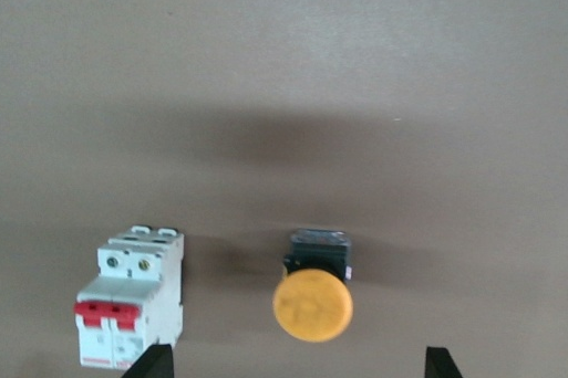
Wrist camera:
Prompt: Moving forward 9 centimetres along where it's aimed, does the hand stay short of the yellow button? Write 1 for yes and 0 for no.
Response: 0

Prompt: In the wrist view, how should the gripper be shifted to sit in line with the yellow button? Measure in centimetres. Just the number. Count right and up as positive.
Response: 0.2, 0.5

